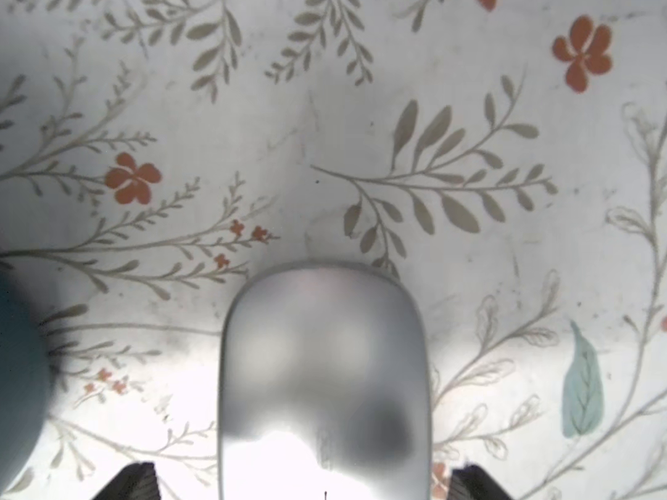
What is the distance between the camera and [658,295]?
0.420ft

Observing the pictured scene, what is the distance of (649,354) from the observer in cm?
13.1

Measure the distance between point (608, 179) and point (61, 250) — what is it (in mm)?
157

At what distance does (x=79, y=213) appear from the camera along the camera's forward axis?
0.114m

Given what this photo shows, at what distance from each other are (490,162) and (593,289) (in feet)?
0.156

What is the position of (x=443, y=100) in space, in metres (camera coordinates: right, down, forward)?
(0.029, -0.038, 0.115)

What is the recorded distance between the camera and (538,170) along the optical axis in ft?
0.393

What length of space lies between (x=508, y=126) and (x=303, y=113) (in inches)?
2.22

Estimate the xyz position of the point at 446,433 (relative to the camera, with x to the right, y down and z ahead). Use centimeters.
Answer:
(3.5, 5.3, 13.3)

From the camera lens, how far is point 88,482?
0.422 ft

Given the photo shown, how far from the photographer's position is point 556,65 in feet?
0.378

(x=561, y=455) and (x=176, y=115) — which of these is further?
(x=561, y=455)

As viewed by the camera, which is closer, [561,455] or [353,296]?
[353,296]

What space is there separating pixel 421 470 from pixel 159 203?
98 mm

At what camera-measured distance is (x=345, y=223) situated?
11.9 cm

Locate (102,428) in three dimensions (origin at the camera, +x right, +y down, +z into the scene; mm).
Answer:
(-73, 52, 126)

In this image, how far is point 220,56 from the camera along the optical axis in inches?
4.30

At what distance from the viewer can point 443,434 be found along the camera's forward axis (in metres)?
0.133
